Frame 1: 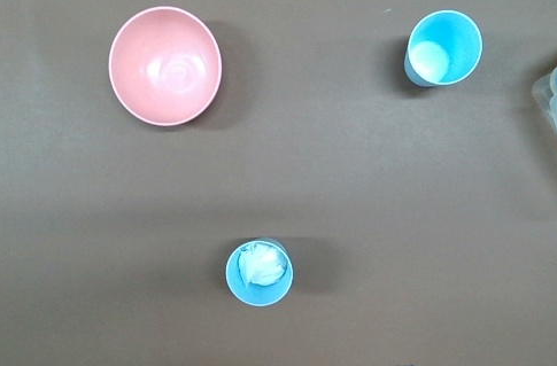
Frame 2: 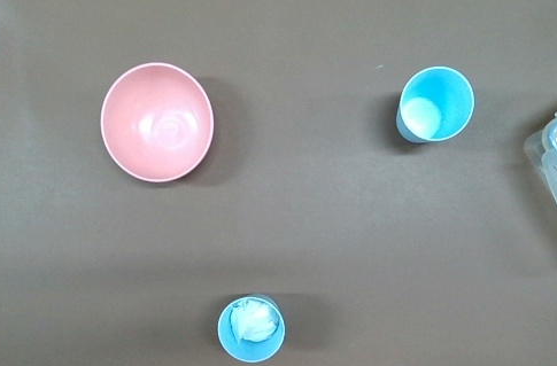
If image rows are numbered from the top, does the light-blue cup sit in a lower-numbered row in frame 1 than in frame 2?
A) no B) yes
B)
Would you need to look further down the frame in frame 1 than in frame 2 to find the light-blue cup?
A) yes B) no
B)
